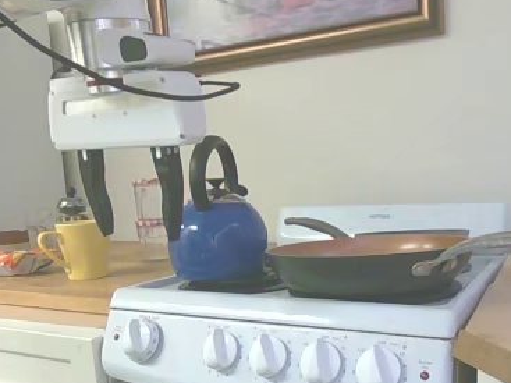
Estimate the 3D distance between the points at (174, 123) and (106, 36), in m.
0.103
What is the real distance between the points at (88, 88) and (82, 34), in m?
0.055
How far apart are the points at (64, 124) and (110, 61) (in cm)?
11.7
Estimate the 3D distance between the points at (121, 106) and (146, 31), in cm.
7.9
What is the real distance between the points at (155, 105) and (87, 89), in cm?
9.4
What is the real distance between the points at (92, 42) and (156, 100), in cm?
8.1
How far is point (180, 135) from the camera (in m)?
0.540
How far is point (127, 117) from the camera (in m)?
0.567
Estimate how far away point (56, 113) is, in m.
0.615
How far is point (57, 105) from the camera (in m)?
0.611
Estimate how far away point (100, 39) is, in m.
0.531
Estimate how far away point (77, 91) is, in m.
0.592
